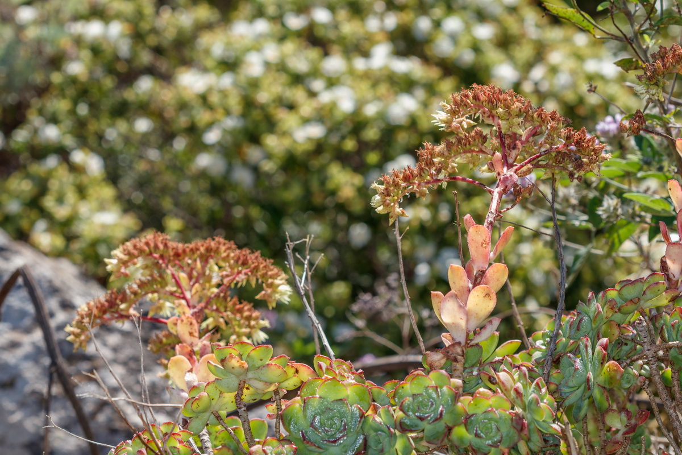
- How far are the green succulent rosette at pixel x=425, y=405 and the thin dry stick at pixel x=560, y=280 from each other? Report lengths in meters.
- Best guess: 0.162 meters.
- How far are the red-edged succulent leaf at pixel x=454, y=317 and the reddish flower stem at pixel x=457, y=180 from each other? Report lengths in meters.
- Best guess: 0.129 meters.
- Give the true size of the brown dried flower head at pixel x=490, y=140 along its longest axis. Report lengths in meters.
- Roughly 0.186 meters.
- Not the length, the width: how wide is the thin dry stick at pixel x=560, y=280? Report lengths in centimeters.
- Best guess: 0.3 centimeters.
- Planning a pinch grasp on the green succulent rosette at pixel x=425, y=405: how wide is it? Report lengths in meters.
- Maybe 0.054 meters.
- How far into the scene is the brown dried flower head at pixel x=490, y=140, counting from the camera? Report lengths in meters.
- 0.798 meters from the camera.
